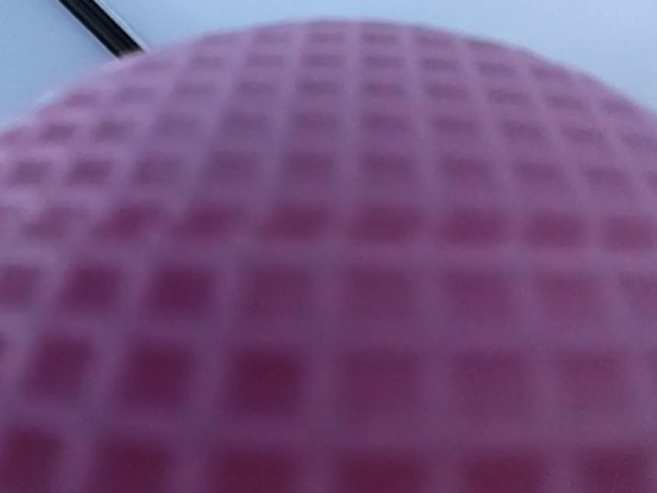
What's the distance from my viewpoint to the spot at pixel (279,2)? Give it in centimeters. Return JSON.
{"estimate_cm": 58.6}
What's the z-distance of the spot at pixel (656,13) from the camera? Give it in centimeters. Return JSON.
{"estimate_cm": 37.6}
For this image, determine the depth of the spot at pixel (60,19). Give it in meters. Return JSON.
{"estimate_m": 0.715}
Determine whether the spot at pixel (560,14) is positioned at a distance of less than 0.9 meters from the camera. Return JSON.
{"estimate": true}
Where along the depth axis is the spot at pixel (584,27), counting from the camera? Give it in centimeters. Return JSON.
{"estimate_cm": 42.9}
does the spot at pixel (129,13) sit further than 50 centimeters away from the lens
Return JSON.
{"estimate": true}
